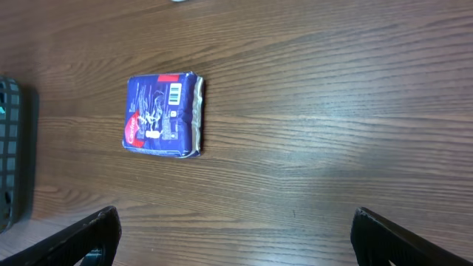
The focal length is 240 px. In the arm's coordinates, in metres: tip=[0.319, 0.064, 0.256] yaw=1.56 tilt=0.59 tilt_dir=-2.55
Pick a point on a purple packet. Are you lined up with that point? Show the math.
Purple packet: pixel (161, 132)
Spot straight below the gripper: (301, 164)
Error right in the picture ≈ -0.202 m
Error up in the picture ≈ 0.047 m
Picture right, in the arm's axes = (cos(yaw), sin(yaw)) = (cos(1.56), sin(1.56)) = (0.011, 1.000)
Picture up, in the arm's axes = (-sin(yaw), cos(yaw)) = (-1.000, 0.011)
Move = error right × picture right + error up × picture up = -0.202 × (0.011, 1.000) + 0.047 × (-1.000, 0.011) = (-0.049, -0.201) m
Target = tip + move = (0.319, 0.064) + (-0.049, -0.201) = (0.270, -0.137) m
Length of the move = √((-0.049)² + (-0.201)²) = 0.207 m
Lined up (within 0.02 m)? 0.207 ≥ 0.02, so no
